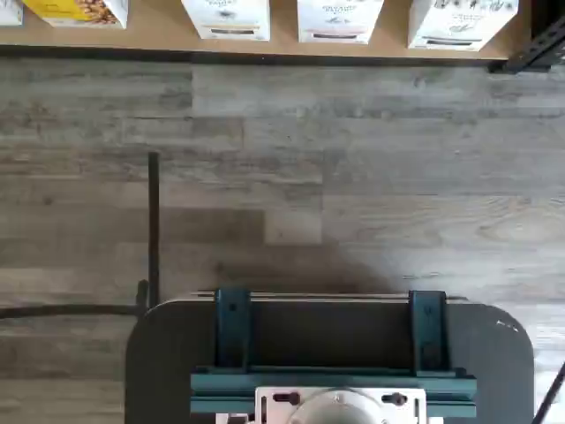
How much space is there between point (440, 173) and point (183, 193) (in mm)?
480

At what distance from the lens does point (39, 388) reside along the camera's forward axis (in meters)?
1.012

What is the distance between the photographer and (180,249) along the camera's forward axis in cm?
99.9

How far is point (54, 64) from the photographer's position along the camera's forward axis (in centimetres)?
100.0

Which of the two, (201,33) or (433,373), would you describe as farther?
(201,33)

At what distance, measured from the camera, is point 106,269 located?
1005mm

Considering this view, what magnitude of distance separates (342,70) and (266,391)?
2.118 feet

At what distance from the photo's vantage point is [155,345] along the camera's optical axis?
65.4cm

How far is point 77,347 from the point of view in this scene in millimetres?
1008

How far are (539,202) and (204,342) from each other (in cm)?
68.1

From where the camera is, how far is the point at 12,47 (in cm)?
96.2

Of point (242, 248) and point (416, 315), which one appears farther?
point (242, 248)

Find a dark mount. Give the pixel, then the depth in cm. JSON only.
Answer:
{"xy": [331, 353], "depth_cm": 64.8}

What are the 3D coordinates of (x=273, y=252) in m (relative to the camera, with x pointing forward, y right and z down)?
(0.993, -0.032, 0.057)

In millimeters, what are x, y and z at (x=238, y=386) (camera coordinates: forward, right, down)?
(563, -54, 173)

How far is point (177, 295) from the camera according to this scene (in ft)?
3.279

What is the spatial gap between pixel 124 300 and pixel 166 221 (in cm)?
16.9

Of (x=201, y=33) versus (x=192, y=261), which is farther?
(x=192, y=261)
